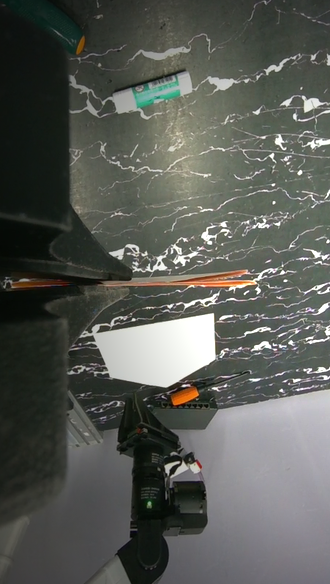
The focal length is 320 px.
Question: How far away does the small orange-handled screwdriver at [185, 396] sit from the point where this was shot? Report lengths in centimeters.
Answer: Roughly 71.5 cm.

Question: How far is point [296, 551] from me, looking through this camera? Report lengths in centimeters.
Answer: Roughly 62.2 cm.

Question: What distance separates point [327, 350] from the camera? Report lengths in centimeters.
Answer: Roughly 69.4 cm.

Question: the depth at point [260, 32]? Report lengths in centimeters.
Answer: Roughly 30.6 cm.

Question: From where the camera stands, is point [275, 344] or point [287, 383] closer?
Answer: Point [275, 344].

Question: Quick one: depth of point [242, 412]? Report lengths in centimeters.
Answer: Roughly 83.1 cm.

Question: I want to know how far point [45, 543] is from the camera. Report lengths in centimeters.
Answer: Roughly 70.4 cm.

